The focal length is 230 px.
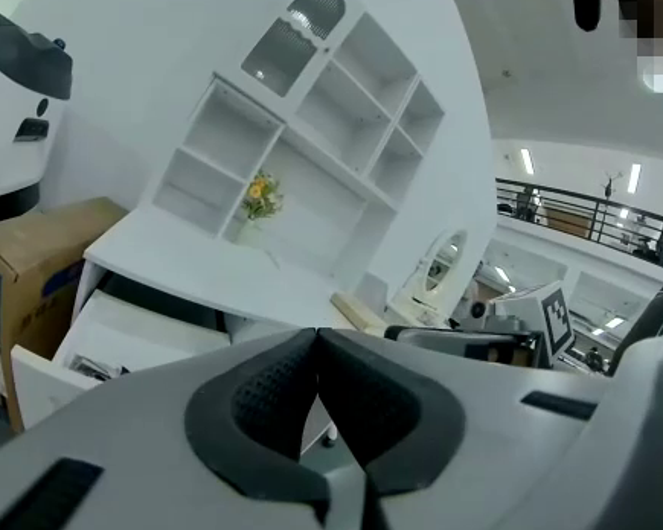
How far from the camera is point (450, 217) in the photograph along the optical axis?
190.0cm

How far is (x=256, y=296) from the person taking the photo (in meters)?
0.654

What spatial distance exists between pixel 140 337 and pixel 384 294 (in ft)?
5.048

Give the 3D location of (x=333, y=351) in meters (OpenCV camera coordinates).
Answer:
(0.001, 0.037, 0.099)

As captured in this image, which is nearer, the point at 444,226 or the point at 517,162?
the point at 444,226

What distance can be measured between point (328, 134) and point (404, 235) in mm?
932

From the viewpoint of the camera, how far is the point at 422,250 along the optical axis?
1.862 meters

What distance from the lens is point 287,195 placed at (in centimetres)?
110.0

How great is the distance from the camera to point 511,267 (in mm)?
5914

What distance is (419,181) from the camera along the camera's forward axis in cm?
151.5

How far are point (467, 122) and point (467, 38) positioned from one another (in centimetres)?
78.5

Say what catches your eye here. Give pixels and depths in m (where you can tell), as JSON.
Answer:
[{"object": "umbrella", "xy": [93, 367]}, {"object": "drawer", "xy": [116, 341], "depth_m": 0.371}]

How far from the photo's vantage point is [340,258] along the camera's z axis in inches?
55.28

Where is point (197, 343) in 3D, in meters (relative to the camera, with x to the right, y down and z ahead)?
(-0.339, 0.215, 0.540)

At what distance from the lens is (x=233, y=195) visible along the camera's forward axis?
31.69 inches

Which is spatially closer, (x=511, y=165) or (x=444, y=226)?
(x=444, y=226)

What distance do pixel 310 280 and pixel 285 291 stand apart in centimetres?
30.2

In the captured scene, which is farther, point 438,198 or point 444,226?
point 444,226
